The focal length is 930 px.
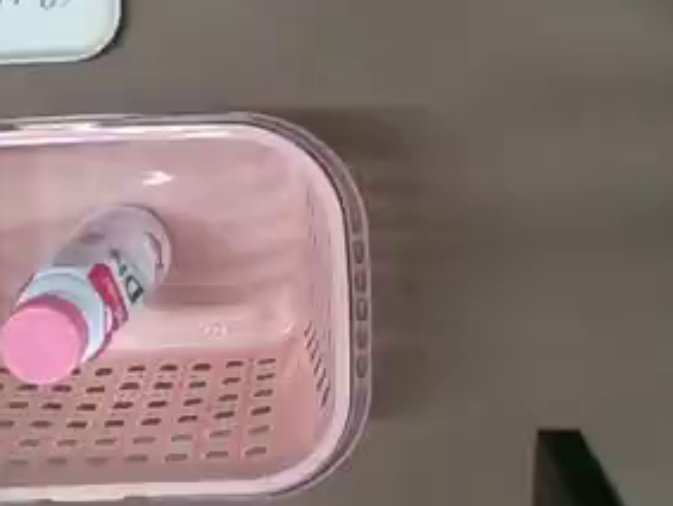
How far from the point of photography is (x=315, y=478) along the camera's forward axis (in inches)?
19.41

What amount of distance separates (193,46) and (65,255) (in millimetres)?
182

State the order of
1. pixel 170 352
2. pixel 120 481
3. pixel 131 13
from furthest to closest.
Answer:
1. pixel 170 352
2. pixel 131 13
3. pixel 120 481

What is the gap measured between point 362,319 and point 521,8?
0.854ft

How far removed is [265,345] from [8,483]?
200 millimetres

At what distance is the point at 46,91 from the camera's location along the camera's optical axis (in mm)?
609

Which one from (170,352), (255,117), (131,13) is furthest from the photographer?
(170,352)

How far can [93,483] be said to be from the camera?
0.496 meters

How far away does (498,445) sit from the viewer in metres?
0.674

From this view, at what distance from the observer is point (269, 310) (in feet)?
2.117

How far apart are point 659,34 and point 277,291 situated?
312 millimetres

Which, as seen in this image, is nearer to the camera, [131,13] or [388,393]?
[131,13]

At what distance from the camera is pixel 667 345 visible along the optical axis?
0.659 m

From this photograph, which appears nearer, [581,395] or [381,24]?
[381,24]

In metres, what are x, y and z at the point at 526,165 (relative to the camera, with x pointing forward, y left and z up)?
(0.628, -0.129, 0.061)

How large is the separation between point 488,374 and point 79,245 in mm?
303

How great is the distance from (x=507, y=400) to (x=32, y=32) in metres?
0.413

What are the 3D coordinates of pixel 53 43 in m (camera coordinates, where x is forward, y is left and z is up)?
(0.600, 0.189, 0.140)

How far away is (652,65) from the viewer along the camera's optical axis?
24.16 inches

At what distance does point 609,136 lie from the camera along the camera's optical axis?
2.048 feet

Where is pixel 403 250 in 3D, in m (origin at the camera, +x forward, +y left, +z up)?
(0.640, -0.045, 0.003)

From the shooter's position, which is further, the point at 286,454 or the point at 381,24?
the point at 381,24

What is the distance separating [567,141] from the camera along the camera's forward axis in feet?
2.049
